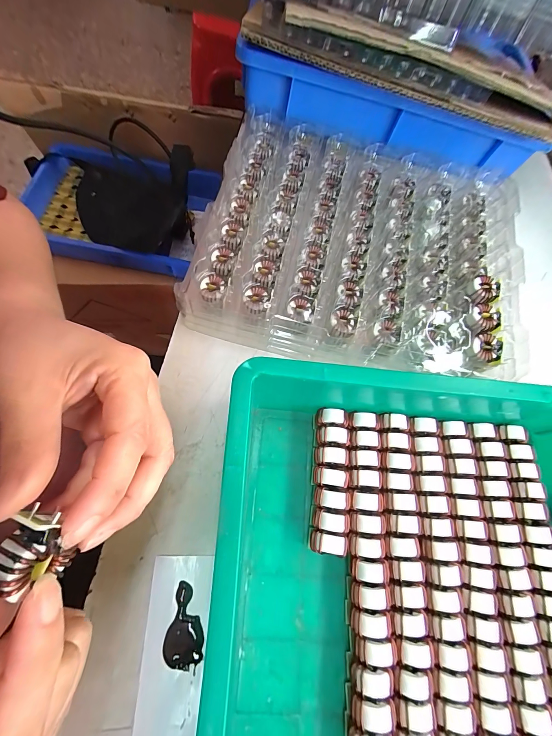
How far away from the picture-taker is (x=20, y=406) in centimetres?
12.2

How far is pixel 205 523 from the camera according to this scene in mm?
240

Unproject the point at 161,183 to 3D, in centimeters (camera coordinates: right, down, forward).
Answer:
(-21.7, -34.9, 58.1)

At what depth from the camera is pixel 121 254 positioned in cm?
57.4

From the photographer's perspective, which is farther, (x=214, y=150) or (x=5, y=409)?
(x=214, y=150)

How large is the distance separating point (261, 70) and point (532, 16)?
0.847 feet

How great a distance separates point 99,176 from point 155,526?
2.335ft

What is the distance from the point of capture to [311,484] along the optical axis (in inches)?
9.91

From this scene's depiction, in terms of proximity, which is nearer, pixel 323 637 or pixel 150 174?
pixel 323 637

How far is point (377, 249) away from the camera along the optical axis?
1.016 feet

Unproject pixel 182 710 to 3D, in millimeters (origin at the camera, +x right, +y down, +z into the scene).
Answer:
(-61, 222, 199)

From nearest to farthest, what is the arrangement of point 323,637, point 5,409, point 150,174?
1. point 5,409
2. point 323,637
3. point 150,174

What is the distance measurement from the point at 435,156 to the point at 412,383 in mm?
309

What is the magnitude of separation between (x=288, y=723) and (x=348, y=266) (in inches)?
13.85

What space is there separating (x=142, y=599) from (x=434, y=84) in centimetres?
53.2

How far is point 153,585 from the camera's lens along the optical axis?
0.221m

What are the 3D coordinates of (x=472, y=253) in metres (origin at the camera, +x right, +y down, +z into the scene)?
(0.204, -0.119, 0.319)

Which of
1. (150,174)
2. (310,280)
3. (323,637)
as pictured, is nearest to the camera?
(323,637)

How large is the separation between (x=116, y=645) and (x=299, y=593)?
0.420 ft

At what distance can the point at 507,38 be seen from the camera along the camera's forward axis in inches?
12.25

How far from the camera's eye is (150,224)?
0.628 metres

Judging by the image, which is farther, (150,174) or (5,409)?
(150,174)

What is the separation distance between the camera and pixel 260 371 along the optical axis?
0.202m
